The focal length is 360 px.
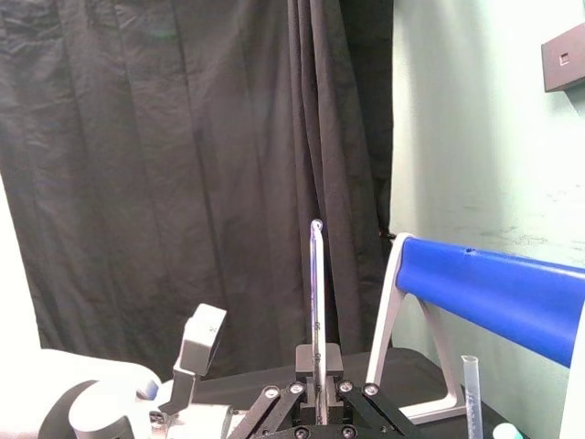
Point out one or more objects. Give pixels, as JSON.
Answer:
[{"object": "rod", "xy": [316, 283]}]

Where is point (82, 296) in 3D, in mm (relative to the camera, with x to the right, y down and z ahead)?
(-726, 243, 1216)

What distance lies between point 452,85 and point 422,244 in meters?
0.70

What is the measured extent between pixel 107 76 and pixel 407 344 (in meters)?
1.40

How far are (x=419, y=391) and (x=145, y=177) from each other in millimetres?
1013

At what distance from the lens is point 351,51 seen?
110.5 centimetres

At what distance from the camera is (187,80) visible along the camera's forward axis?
45.64 inches

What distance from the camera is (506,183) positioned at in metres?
0.80

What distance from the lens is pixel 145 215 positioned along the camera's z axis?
1.19m

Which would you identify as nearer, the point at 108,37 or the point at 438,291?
the point at 438,291

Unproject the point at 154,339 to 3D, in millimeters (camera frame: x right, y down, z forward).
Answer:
(-482, 388, 1215)

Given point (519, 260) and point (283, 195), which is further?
point (283, 195)

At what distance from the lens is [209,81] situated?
1.16m

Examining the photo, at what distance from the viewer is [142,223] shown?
119.3cm

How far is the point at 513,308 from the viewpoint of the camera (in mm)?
298

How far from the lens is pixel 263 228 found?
1175mm

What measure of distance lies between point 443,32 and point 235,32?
62.6 centimetres

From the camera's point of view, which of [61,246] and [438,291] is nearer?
[438,291]
